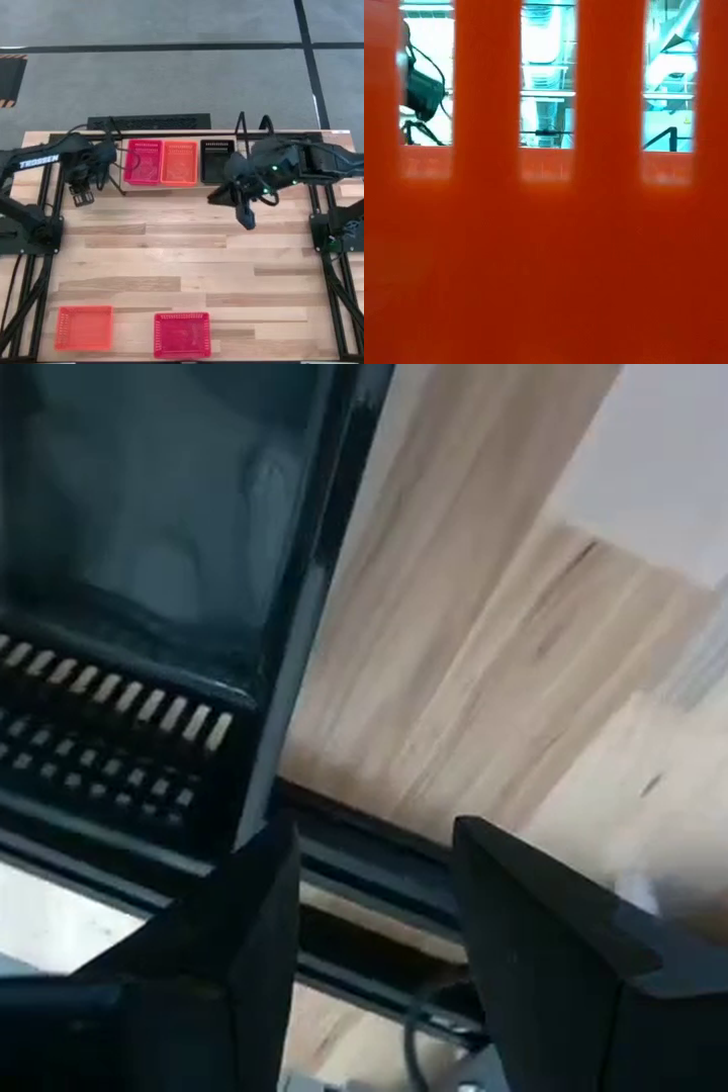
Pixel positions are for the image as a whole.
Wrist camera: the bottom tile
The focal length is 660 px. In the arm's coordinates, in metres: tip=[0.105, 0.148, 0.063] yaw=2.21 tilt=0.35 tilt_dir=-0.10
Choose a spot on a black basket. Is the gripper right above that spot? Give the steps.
Black basket: pixel (65, 587)
Going straight down, the gripper lands at: (423, 639)
Error right in the image ≈ -0.102 m
Error up in the image ≈ 0.007 m
Image right, in the arm's axes = (cos(yaw), sin(yaw)) = (cos(2.21), sin(2.21)) = (-0.597, 0.803)
Image up, in the arm's axes = (-sin(yaw), cos(yaw)) = (-0.803, -0.597)
Move = error right * image right + error up * image up = -0.102 * (-0.597, 0.803) + 0.007 * (-0.803, -0.597) = (0.055, -0.086) m
New position = tip + move = (0.105, 0.148) + (0.055, -0.086) = (0.160, 0.062) m
Length of the move = sqrt(0.055^2 + (-0.086)^2) = 0.102 m
Lined up (within 0.02 m)? 0.102 >= 0.02, so no
